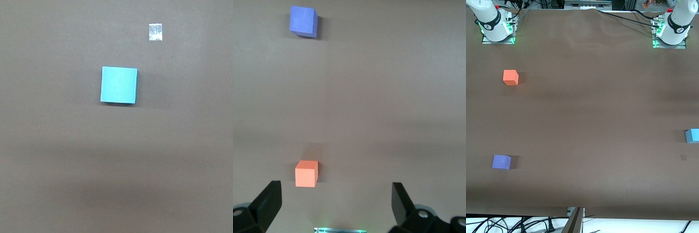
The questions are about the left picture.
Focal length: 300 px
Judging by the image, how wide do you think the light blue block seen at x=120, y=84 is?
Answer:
It's about 6.3 cm across.
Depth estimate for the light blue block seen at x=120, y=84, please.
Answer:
That's 53.2 cm.
